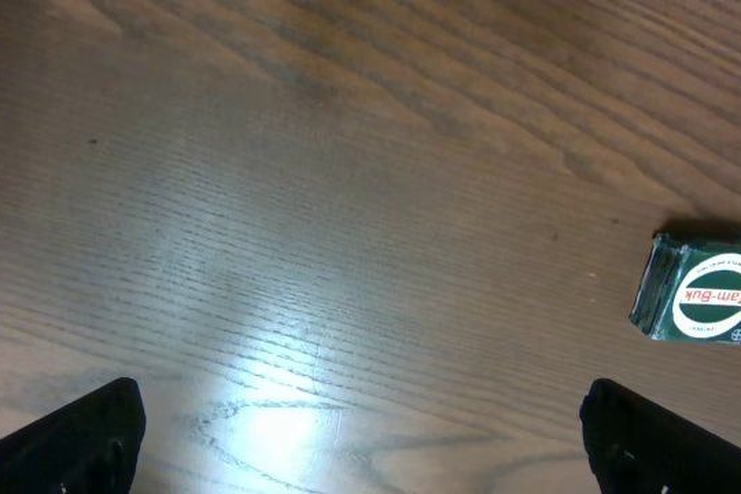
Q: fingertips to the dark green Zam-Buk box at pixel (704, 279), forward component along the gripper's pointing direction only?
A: 15.4 cm
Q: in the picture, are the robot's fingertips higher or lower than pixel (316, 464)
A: higher
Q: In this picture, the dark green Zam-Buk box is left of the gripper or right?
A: right
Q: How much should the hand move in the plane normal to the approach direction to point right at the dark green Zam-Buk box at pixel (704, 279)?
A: right: 20.2 cm and down: 5.8 cm
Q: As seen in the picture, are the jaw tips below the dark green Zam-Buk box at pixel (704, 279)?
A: yes
